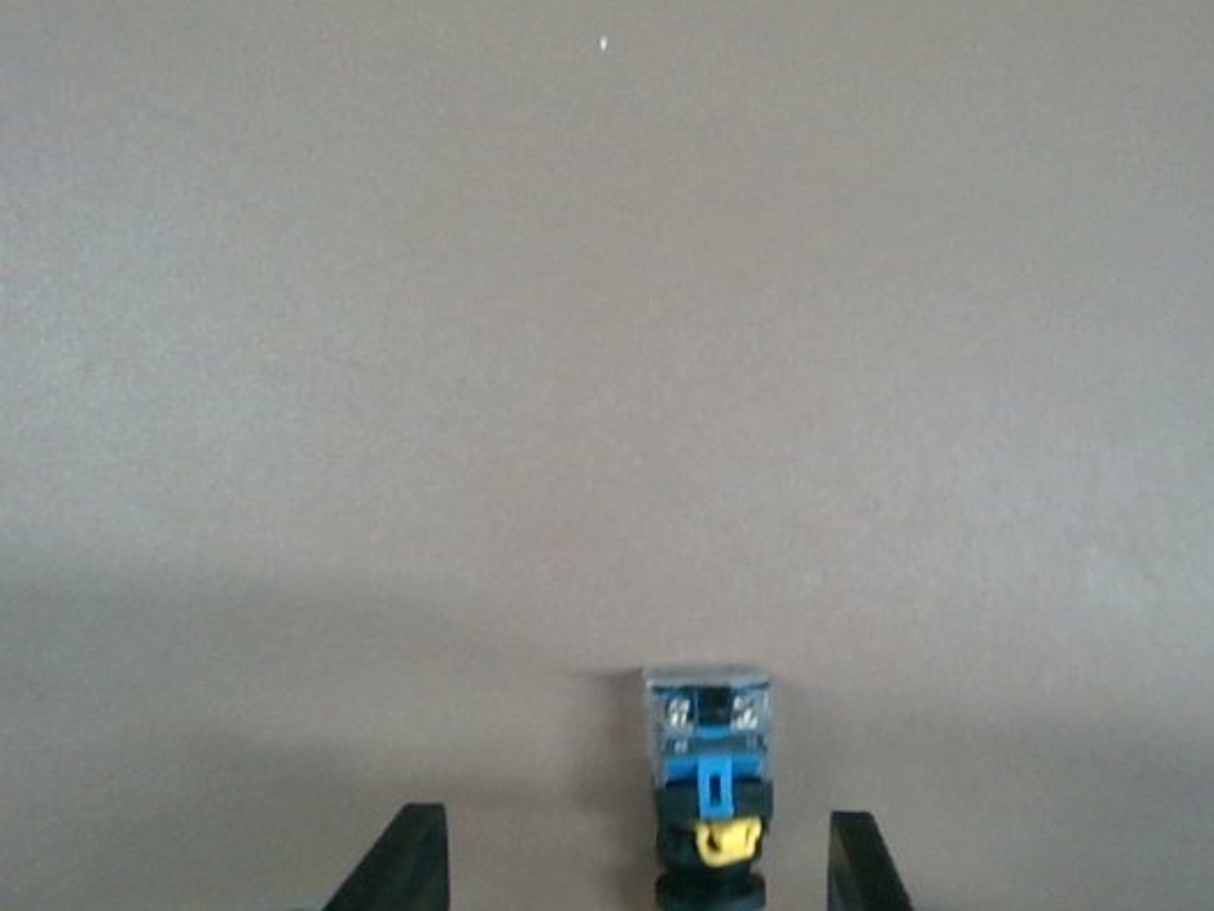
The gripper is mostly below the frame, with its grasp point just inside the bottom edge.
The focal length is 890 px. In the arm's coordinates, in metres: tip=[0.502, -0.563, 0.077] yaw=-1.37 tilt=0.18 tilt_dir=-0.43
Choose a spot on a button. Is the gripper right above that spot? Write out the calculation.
Button: at (712, 854)
Spot straight below the gripper: (626, 784)
Gap right in the picture: about 0.020 m
Gap up in the picture: about -0.009 m
Picture right, in the arm's axes = (cos(yaw), sin(yaw)) = (cos(-1.37), sin(-1.37)) = (0.199, -0.980)
Picture up, in the arm's axes = (-sin(yaw), cos(yaw)) = (0.980, 0.199)
Move = gap right * picture right + gap up * picture up = 0.020 * (0.199, -0.980) + (-0.009) * (0.980, 0.199) = (-0.005, -0.021) m
New position = tip + move = (0.502, -0.563) + (-0.005, -0.021) = (0.497, -0.584) m
Distance to move = sqrt((-0.005)^2 + (-0.021)^2) = 0.022 m
Lined up (within 0.02 m)? 0.022 >= 0.02, so no
